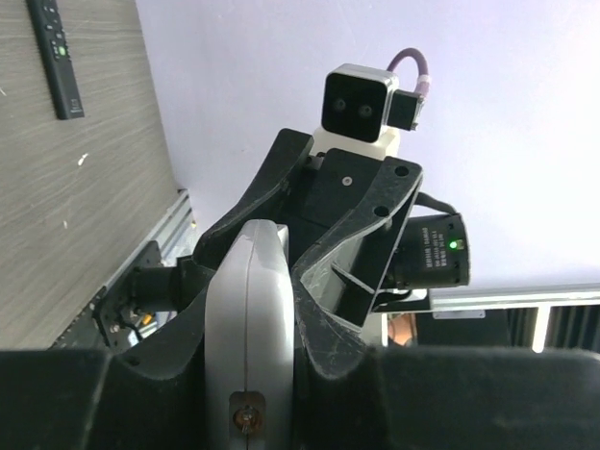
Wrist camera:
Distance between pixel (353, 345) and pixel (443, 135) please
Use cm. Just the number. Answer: 76.6
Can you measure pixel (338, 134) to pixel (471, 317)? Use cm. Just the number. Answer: 87.9
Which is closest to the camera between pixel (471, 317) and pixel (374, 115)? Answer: pixel (374, 115)
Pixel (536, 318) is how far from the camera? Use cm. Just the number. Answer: 408.1
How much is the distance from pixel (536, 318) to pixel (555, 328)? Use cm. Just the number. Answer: 29.3
